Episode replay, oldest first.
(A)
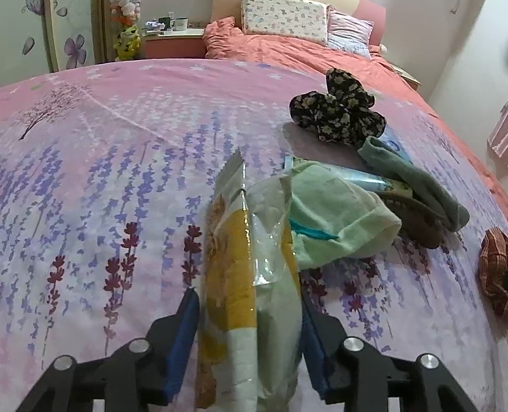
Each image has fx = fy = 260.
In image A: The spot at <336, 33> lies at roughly 1.709 m from the camera.
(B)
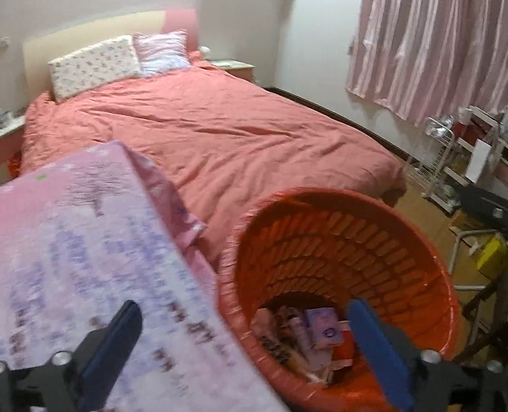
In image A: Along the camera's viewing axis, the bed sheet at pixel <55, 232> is 0.135 m out.
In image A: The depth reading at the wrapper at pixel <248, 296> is 0.081 m.
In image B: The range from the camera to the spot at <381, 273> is 0.351 m.
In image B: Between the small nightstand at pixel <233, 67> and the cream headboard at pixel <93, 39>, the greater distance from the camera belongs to the small nightstand.
